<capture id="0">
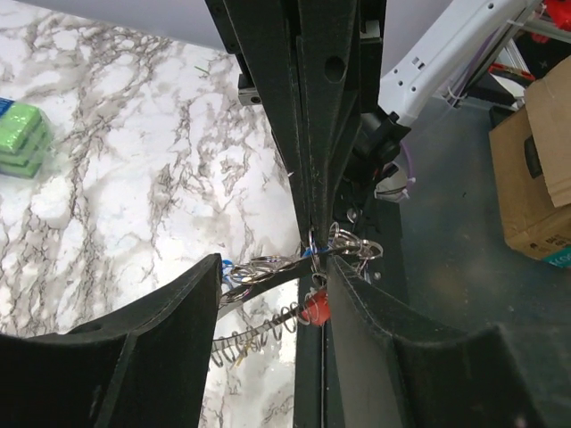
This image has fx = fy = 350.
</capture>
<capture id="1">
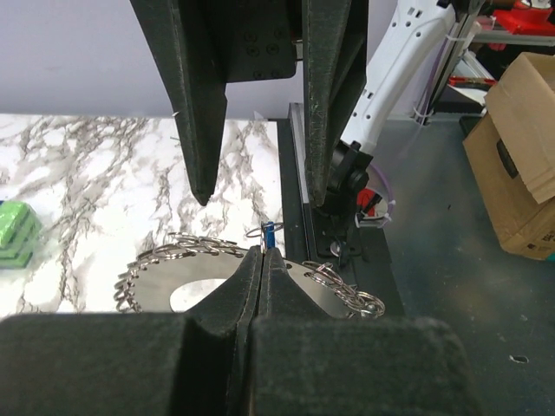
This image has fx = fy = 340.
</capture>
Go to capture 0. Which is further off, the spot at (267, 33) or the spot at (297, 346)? the spot at (297, 346)
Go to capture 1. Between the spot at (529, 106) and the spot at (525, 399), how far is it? approximately 40.7 centimeters
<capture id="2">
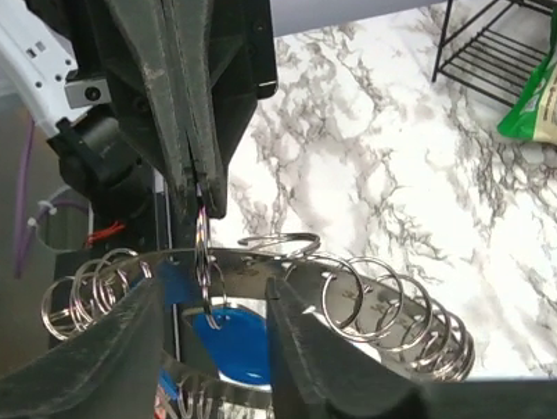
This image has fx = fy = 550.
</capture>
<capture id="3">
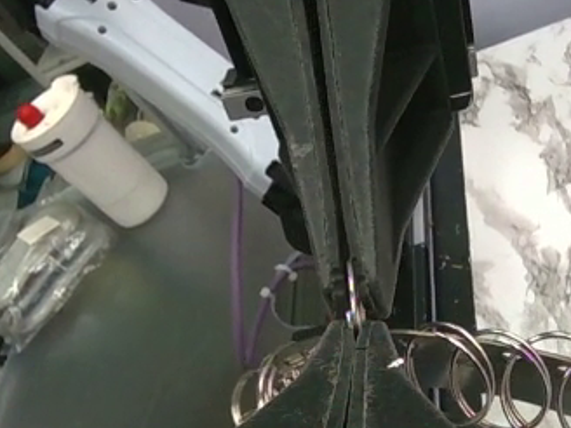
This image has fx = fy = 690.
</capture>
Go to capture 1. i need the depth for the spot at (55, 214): approximately 53.3 centimeters
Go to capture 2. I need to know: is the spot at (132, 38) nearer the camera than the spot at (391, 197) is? yes
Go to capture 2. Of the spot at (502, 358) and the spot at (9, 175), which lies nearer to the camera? the spot at (502, 358)
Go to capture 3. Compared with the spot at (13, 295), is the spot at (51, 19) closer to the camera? yes
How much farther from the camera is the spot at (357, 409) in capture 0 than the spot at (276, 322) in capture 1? 5.0 centimeters
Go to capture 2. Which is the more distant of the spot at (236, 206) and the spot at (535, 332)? the spot at (236, 206)
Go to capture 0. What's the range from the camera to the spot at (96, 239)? approximately 43.5 centimeters
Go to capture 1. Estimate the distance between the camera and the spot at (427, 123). approximately 76.8 centimeters
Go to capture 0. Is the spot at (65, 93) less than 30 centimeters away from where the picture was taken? no
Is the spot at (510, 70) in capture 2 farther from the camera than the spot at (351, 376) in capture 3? yes
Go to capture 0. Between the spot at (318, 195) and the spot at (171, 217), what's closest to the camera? the spot at (318, 195)
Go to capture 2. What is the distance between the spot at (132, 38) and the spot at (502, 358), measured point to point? approximately 43.5 centimeters
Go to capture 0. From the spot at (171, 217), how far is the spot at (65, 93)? approximately 27.7 centimeters
